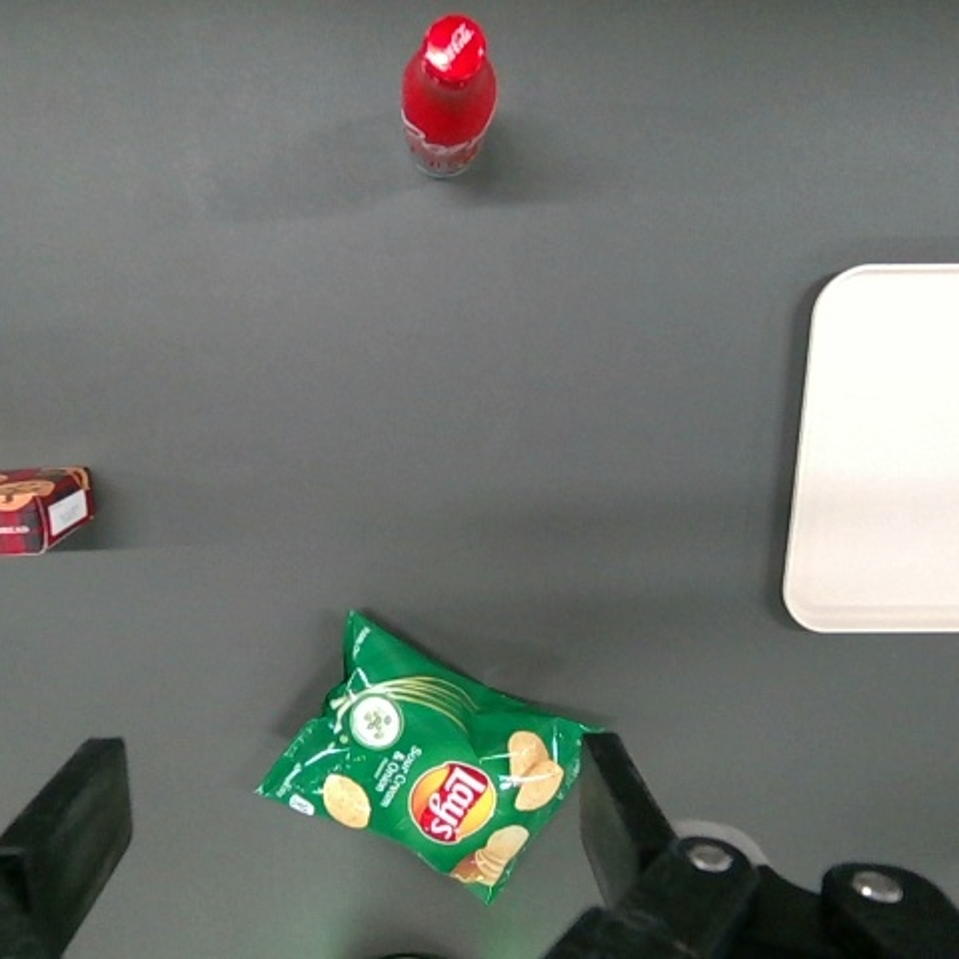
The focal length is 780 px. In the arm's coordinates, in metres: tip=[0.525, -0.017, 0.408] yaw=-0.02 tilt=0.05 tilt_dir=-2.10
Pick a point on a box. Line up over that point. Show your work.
Box: pixel (14, 510)
Where the gripper would land: (398, 446)
Error right in the image ≈ -0.236 m
Error up in the image ≈ -0.024 m
Image right, in the arm's axes = (cos(yaw), sin(yaw)) = (cos(-0.02), sin(-0.02)) = (1.000, -0.020)
Image up, in the arm's axes = (-sin(yaw), cos(yaw)) = (0.020, 1.000)
Move = error right × image right + error up × image up = -0.236 × (1.000, -0.020) + (-0.024) × (0.020, 1.000) = (-0.236, -0.019) m
New position = tip + move = (0.525, -0.017) + (-0.236, -0.019) = (0.289, -0.036) m
Length of the move = √((-0.236)² + (-0.019)²) = 0.237 m
Lined up to begin with (within 0.02 m)? 0.237 ≥ 0.02, so no
